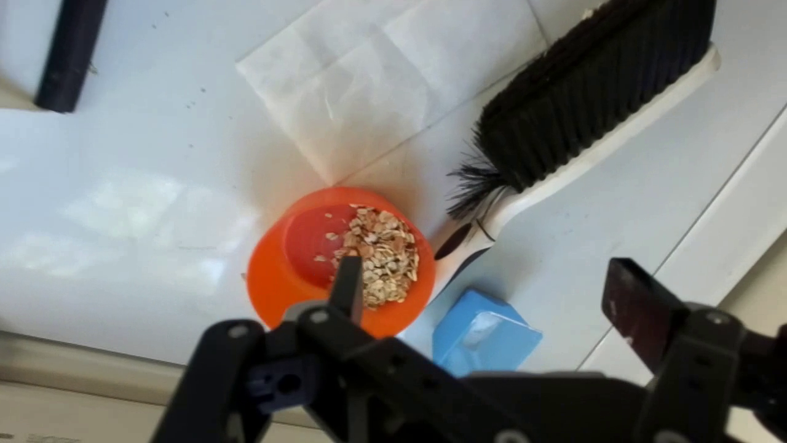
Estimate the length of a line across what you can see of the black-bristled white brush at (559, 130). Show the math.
Physical size ≈ 7.4 cm
Edges: (516, 76), (589, 168)
Size in the image = √((589 − 516)² + (168 − 76)²) = 117 px
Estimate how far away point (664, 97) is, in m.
0.270
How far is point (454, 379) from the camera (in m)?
0.087
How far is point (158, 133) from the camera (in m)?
0.277
